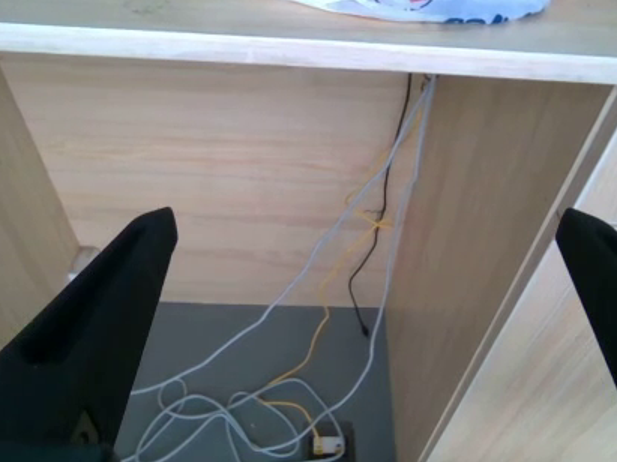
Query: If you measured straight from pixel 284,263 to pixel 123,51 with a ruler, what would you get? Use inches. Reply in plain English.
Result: approx 35.7 in
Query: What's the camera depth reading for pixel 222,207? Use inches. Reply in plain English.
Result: Looks like 42.6 in.
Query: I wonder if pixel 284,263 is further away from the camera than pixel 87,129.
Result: yes
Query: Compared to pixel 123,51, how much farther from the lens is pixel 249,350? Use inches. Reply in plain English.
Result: 35.7 in.
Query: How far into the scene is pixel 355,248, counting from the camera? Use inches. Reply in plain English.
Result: Depth: 44.8 in.
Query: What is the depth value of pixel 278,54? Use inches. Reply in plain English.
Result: Around 12.2 in.
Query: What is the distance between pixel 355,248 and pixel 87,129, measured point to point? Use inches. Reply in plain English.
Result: Roughly 23.1 in.
